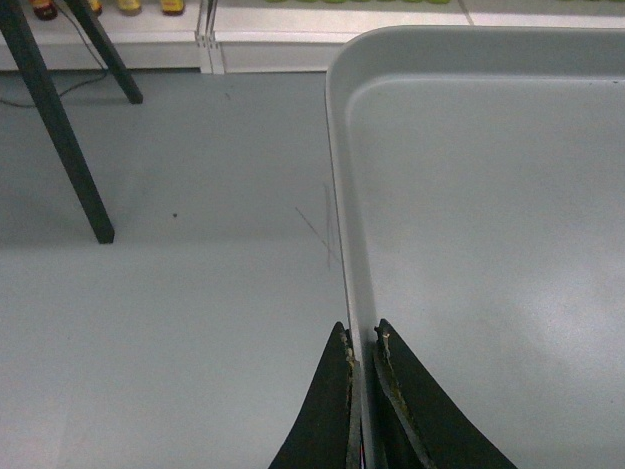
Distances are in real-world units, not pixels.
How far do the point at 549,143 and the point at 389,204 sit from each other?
0.068m

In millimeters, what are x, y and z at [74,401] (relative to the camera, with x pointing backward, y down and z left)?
(-847, 352, 500)

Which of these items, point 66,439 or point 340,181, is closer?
point 340,181

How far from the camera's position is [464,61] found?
15.1 cm

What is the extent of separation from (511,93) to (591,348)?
0.325 feet

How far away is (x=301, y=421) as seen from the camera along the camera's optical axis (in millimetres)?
66

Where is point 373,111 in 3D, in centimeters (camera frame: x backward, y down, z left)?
(-14.5, -4.4, -2.2)

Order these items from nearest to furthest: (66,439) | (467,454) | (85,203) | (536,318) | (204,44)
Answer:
1. (467,454)
2. (536,318)
3. (66,439)
4. (85,203)
5. (204,44)

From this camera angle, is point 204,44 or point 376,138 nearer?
point 376,138

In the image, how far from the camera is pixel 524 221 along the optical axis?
12.4cm

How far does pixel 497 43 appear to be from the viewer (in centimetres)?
14.8

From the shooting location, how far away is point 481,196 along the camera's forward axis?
129 millimetres

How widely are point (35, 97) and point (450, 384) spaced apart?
3.182 ft

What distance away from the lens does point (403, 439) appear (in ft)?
0.241

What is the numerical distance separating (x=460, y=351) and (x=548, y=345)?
0.079 feet

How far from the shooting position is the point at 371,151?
0.445 ft

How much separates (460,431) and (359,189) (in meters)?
0.079

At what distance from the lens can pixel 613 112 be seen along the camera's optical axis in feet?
0.505

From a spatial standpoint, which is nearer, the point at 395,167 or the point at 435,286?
the point at 435,286

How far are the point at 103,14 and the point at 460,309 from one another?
1.603 meters

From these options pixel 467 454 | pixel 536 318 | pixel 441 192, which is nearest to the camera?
pixel 467 454

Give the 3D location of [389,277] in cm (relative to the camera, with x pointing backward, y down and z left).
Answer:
(-11.2, 1.2, -2.1)

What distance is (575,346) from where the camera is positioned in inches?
4.08
